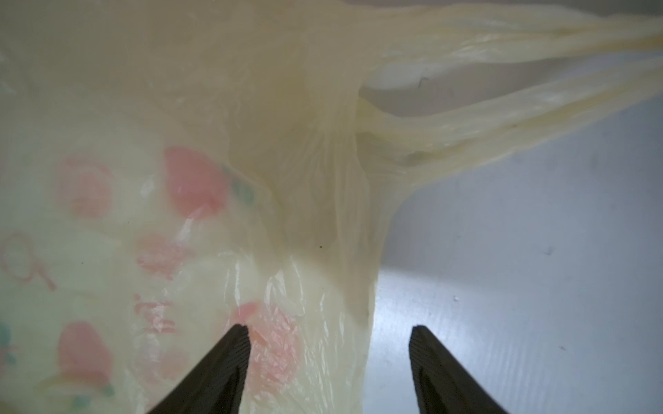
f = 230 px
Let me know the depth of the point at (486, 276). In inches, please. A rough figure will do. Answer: 5 inches
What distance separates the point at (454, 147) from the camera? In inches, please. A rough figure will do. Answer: 5 inches
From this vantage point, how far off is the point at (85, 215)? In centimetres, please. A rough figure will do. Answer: 14 centimetres
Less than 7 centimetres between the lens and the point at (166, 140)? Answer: no
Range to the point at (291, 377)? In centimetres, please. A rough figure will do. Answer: 15 centimetres
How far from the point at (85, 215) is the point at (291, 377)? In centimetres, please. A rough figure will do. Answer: 16 centimetres
